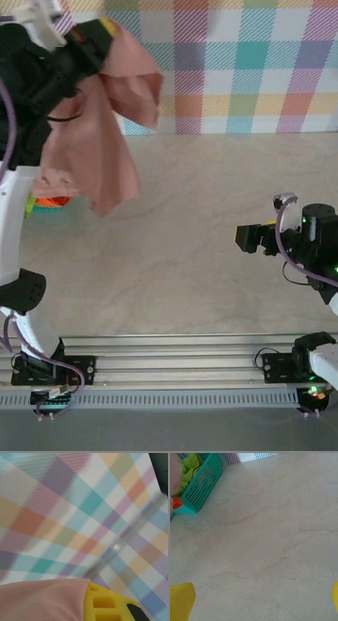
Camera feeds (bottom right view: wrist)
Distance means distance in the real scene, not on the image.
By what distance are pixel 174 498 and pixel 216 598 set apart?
0.383 m

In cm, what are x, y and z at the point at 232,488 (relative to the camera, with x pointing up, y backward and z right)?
(20.8, -59.0, -9.1)

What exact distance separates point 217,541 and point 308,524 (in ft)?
0.954

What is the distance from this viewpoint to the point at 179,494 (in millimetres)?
523

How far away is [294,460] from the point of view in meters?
0.493

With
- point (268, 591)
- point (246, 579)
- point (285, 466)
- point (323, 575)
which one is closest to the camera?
point (323, 575)

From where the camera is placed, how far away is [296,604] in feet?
0.878

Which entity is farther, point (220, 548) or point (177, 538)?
point (177, 538)

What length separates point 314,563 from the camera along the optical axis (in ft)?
0.951

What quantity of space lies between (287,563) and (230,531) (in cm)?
22.3

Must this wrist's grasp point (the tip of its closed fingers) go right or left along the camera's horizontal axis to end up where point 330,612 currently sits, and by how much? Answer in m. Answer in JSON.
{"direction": "right", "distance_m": 0.131}

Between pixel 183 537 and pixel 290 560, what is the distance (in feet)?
1.492

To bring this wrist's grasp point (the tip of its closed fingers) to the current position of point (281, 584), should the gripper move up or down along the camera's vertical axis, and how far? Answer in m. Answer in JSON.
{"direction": "down", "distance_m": 0.070}

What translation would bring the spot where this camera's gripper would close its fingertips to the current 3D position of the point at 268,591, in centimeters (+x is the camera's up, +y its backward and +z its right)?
(-8.7, -21.3, 2.8)

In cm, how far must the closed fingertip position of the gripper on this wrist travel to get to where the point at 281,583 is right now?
22.7

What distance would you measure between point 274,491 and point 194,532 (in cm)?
35.0

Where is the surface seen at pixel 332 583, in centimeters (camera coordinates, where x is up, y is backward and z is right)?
(-9.1, -25.6, 15.1)

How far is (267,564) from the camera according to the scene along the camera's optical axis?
34.0 centimetres

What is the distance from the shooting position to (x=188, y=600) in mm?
90

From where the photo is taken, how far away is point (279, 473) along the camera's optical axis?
0.495 m

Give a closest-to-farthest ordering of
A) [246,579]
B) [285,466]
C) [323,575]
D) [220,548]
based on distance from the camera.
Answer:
[323,575]
[246,579]
[220,548]
[285,466]

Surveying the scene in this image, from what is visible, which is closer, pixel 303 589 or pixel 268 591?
pixel 303 589

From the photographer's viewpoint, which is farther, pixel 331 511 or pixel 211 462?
pixel 211 462

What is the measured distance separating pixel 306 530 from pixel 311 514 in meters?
0.050

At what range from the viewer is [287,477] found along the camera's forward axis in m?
0.462

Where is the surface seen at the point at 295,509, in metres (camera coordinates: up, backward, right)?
(0.079, -0.384, 0.117)

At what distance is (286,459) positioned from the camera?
51.8 centimetres
